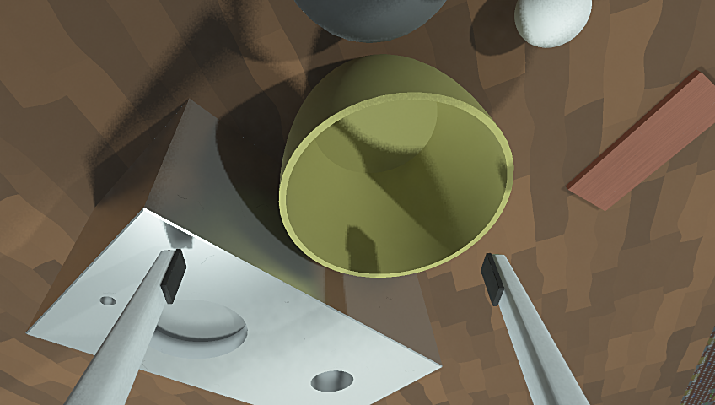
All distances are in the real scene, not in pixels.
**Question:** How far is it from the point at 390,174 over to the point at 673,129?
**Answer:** 15 cm

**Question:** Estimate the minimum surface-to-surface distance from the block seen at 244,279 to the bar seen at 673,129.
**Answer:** 10 cm

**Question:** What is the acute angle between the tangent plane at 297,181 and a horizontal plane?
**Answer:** 81°

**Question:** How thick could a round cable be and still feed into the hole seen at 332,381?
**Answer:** 2 cm

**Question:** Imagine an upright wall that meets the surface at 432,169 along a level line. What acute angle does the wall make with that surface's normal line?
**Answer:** 72°

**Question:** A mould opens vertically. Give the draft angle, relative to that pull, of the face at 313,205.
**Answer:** 9°

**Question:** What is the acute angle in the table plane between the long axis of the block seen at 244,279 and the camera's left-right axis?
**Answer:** 47°

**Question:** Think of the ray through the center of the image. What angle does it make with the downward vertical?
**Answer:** 41°

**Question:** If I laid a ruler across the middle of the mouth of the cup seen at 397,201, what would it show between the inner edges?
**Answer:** 8 cm

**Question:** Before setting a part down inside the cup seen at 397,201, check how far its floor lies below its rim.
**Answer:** 6 cm

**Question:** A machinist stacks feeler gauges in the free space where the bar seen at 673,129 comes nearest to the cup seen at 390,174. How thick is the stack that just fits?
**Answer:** 9 cm

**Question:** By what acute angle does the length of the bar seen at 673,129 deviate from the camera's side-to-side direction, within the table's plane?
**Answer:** 57°

